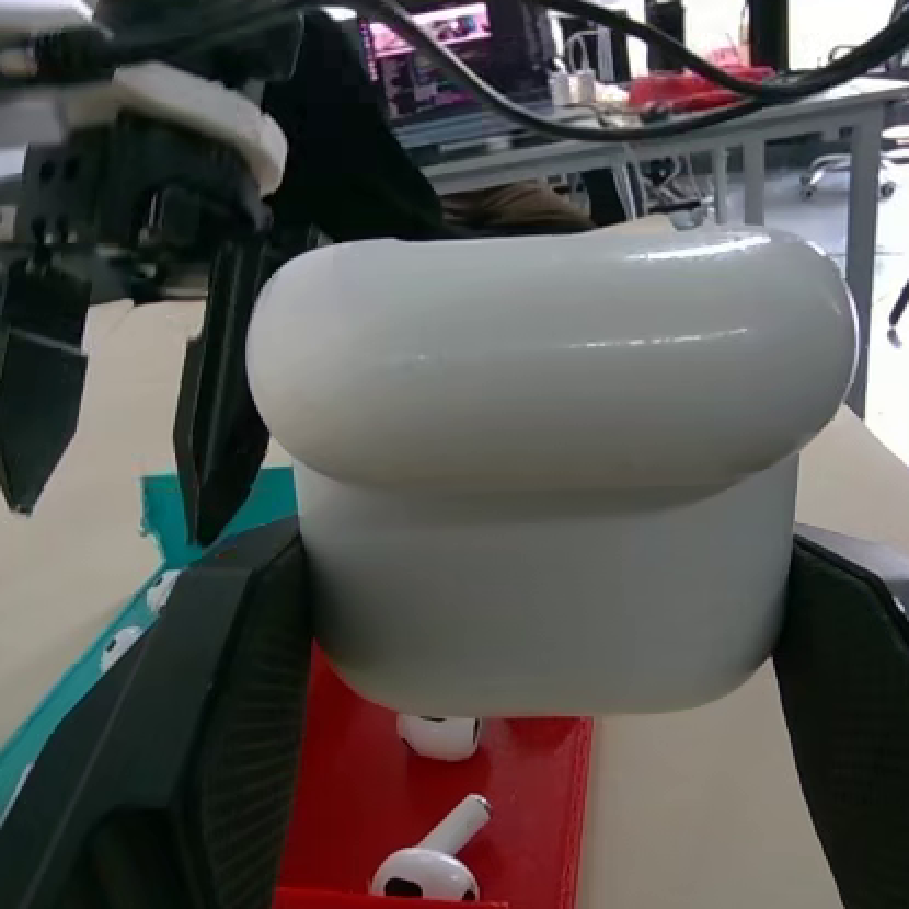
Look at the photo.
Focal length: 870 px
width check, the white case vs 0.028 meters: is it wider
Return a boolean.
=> True
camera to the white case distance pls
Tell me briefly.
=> Looks like 0.08 meters.
